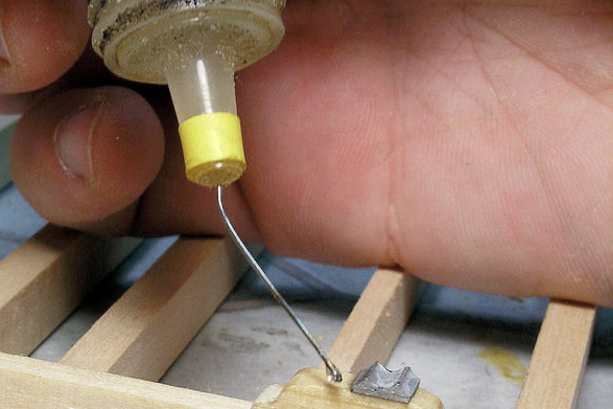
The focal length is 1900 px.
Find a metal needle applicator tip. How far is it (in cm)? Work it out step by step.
Location: (275, 293)
Opposite edges: (217, 188), (339, 381)
Apparent size = √((339 − 217)² + (381 − 188)²) = 228 px
Real size ≈ 2.7 cm
Depth = focal length × real size / apparent size = 1900 × 2.7 / 228 = 22.5 cm
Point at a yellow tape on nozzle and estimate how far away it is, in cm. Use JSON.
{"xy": [212, 149], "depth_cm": 22.0}
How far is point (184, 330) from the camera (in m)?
0.282
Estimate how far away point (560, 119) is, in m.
0.282
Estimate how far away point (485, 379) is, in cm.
27.3
